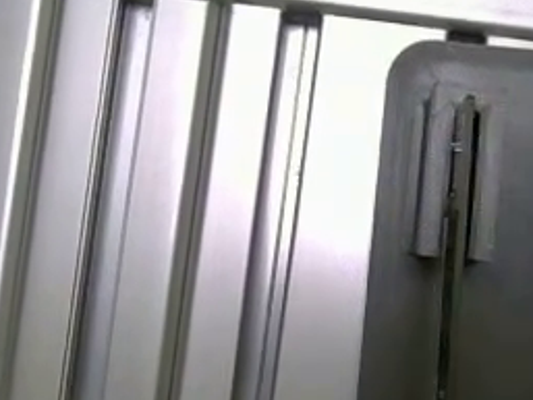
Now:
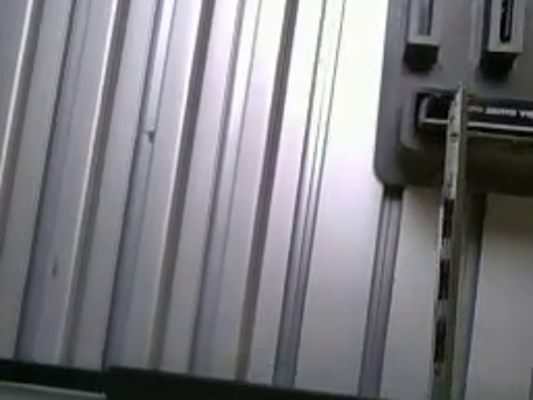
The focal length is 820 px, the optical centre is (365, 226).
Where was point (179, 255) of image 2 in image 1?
out of view
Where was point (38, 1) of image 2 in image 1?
out of view
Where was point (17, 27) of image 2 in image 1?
out of view
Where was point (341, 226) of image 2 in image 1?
out of view
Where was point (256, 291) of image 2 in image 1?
out of view
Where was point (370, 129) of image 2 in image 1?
out of view
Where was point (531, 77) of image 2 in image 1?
out of view
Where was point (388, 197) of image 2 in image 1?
out of view
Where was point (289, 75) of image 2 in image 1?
out of view
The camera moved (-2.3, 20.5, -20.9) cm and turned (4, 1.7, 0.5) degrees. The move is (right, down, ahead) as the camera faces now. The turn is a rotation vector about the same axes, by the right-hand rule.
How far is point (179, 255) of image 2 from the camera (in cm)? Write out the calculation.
In image 1: out of view, so can't triangulate
Depth ≈ 37.4 cm
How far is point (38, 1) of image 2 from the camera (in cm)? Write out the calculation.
In image 1: out of view, so can't triangulate
Depth ≈ 38.5 cm
